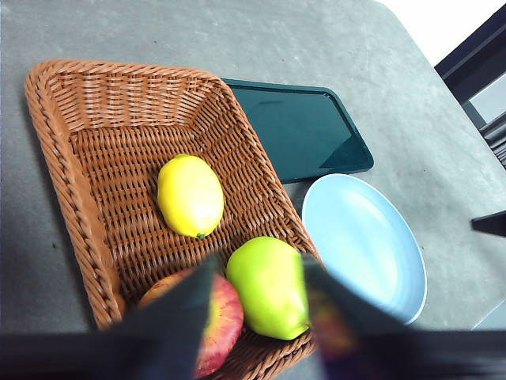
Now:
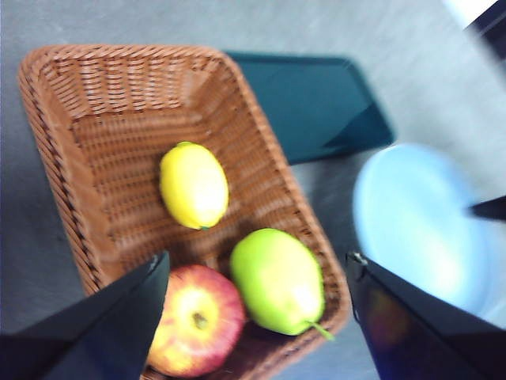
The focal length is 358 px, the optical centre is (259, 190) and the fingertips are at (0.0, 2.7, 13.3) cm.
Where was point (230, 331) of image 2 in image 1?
[231, 329]
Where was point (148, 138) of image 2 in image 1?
[144, 152]
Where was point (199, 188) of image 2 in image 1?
[198, 195]
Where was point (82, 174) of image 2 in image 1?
[82, 182]
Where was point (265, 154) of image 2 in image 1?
[258, 168]
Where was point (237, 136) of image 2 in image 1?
[230, 152]
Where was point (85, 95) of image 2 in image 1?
[85, 109]
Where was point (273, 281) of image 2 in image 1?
[271, 283]
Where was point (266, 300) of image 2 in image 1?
[265, 302]
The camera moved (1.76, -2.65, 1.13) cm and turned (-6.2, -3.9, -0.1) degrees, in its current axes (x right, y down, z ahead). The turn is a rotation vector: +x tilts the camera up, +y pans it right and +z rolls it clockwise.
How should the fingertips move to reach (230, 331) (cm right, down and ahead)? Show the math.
Same point in image 1: (231, 329)
Lens distortion: small
With the camera's turn undone = (231, 329) rotated by (6.2, 3.9, 0.1) degrees = (256, 286)
Shift in y = 286 - 331 = -45 px
Pixels from centre = 286 - 190 = 96 px
Depth = (focal length * move down - pixels from centre * move ahead) / shift = (358 * (-2.65) - 96 * 1.13) / (-45) = (-948.7 - 108.48) / (-45) = -1057.18 / (-45) = 23.5 cm
Right of the camera = (x - centre x) * depth / focal length = (230 - 259) * 23.5 / 358 = -1.9 cm
Down from the camera = (y - centre y) * depth / focal length = (331 - 190) * 23.5 / 358 = 9.3 cm
Offset = (right, down, depth) - fingertips = (-1.9, 9.3, 23.5) - (0.0, 2.7, 13.3) = (-1.9, 6.6, 10.2) cm
Is that point where the fingertips would close? no
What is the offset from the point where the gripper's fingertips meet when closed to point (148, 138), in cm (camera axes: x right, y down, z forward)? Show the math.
Same point in image 1: (144, 152)
Lens distortion: small
With the camera's turn undone = (144, 152) rotated by (6.2, 3.9, 0.1) degrees = (169, 113)
Shift in y = 113 - 138 = -25 px
Pixels from centre = 113 - 190 = -77 px
Depth = (focal length * move down - pixels from centre * move ahead) / shift = (358 * (-2.65) - (-77) * 1.13) / (-25) = (-948.7 - (-87.01)) / (-25) = -861.69 / (-25) = 34.5 cm
Right of the camera = (x - centre x) * depth / focal length = (148 - 259) * 34.5 / 358 = -10.7 cm
Down from the camera = (y - centre y) * depth / focal length = (138 - 190) * 34.5 / 358 = -5.0 cm
Offset = (right, down, depth) - fingertips = (-10.7, -5.0, 34.5) - (0.0, 2.7, 13.3) = (-10.7, -7.7, 21.2) cm
Is that point where the fingertips would close? no
